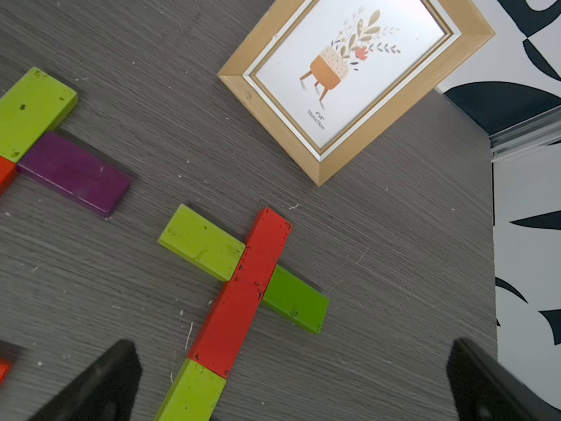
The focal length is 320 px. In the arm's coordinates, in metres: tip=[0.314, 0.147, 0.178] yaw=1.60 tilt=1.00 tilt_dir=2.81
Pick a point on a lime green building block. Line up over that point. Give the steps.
Lime green building block: pixel (190, 237)
Where the gripper would land: (189, 343)
Offset right in the picture ≈ -0.011 m
Offset up in the picture ≈ 0.066 m
Picture right, in the arm's axes = (cos(yaw), sin(yaw)) = (cos(1.60), sin(1.60)) = (-0.029, 1.000)
Picture up, in the arm's axes = (-sin(yaw), cos(yaw)) = (-1.000, -0.029)
Move = offset right · picture right + offset up · picture up = -0.011 · (-0.029, 1.000) + 0.066 · (-1.000, -0.029) = (-0.066, -0.013) m
Goal = tip + move = (0.314, 0.147) + (-0.066, -0.013) = (0.248, 0.134) m
Distance to move = √((-0.066)² + (-0.013)²) = 0.067 m
Lined up already (within 0.02 m)? 0.067 ≥ 0.02, so no
